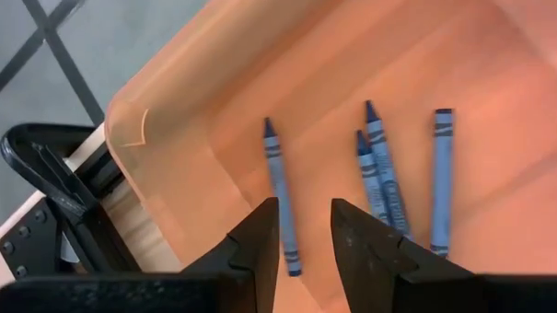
Say which is nearer to the lens: the point at (123, 166) or the point at (56, 248). Answer: point at (123, 166)
Depth reading at the point at (175, 186)? Use centimeters. Leave out the unit. Answer: 15.1
Depth to the point at (185, 119), please. Use centimeters. Leave out the unit. Answer: 17.6
please estimate depth for the point at (23, 20)
Use centimeters. Leave out the unit. Answer: 135.2
